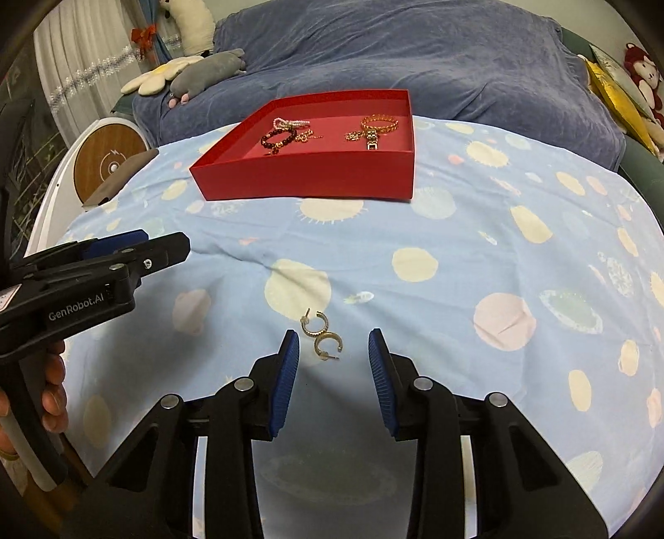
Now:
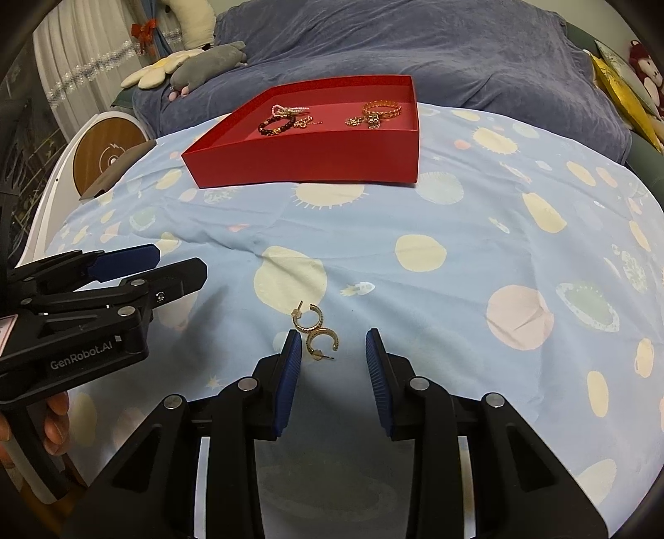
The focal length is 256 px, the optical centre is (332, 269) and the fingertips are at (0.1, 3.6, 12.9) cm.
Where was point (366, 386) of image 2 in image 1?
[369, 385]
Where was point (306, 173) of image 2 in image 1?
[309, 189]
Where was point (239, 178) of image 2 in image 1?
[245, 192]
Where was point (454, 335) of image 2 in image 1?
[444, 338]
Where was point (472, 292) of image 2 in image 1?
[461, 299]
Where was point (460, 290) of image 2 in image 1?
[450, 298]
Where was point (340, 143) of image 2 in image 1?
[341, 162]
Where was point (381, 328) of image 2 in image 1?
[383, 329]
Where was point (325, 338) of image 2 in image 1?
[331, 341]
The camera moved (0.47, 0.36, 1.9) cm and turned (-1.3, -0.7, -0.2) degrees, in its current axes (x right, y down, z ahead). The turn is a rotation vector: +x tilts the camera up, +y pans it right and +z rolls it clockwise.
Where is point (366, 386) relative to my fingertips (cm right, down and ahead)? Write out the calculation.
Same point in image 1: (369, 385)
Lens distortion: small
Without the rotation = (369, 385) rotated by (1.3, 0.7, 0.2) degrees = (371, 378)
Shift in y = 378 - 386 = -8 px, too small to triangulate
Estimated depth: about 11.8 cm
Right of the camera: about 1.7 cm
Down from the camera: about 5.9 cm
From the fingertips = (right, down, depth) - fingertips = (1.7, 5.9, 11.8) - (0.1, 3.6, 12.9) = (1.6, 2.3, -1.1) cm
Between the fingers? no
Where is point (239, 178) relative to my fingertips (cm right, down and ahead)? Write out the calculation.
Same point in image 1: (245, 192)
Lens distortion: too large to triangulate
Estimated depth: about 23.9 cm
Right of the camera: about -9.5 cm
Down from the camera: about -9.3 cm
From the fingertips = (right, down, depth) - fingertips = (-9.5, -9.3, 23.9) - (0.1, 3.6, 12.9) = (-9.6, -12.9, 11.0) cm
Between the fingers? no
